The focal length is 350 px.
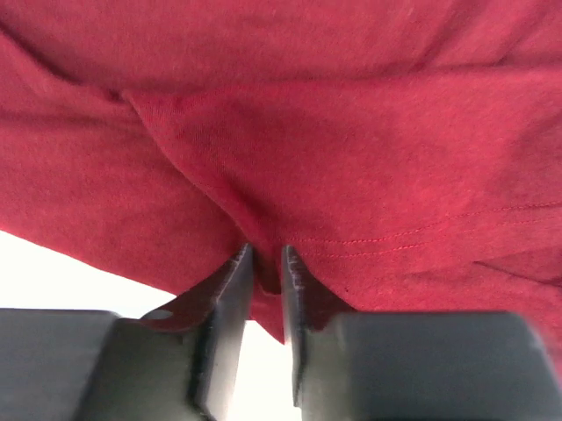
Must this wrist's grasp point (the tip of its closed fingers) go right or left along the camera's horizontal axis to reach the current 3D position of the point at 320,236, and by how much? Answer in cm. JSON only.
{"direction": "right", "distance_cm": 2.4}

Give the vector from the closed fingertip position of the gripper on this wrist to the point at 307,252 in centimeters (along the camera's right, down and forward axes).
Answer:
(1.8, 0.0, 0.7)

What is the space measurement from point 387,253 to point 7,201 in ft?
0.54

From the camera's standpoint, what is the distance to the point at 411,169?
148 millimetres

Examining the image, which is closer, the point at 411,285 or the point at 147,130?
the point at 147,130

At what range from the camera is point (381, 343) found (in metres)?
0.03

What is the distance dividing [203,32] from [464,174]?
0.13 metres

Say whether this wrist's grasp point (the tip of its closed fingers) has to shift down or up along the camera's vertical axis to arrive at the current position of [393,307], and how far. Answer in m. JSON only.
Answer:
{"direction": "down", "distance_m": 0.029}

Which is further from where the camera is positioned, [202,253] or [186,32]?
[202,253]

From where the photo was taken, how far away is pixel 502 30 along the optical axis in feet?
0.45

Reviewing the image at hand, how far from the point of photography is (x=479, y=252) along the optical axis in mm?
156

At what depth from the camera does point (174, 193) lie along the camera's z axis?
0.15 meters

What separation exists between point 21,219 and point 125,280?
0.05 meters

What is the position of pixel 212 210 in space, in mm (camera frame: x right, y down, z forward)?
(-31, -2, 156)

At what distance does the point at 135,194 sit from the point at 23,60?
0.211ft

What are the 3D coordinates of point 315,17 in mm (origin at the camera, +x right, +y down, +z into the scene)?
(14, -79, 136)

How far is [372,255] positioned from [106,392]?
13.6cm

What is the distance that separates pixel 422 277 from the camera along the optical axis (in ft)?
0.54

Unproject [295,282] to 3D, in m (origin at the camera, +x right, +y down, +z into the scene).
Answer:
(0.004, 0.020, 0.101)

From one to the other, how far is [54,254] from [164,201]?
6.9 cm

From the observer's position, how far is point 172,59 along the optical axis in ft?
0.46

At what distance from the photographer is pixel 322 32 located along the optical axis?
0.14m

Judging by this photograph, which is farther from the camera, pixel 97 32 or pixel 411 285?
pixel 411 285

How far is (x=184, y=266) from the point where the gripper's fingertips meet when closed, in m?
0.04

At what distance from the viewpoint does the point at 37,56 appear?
0.13 metres
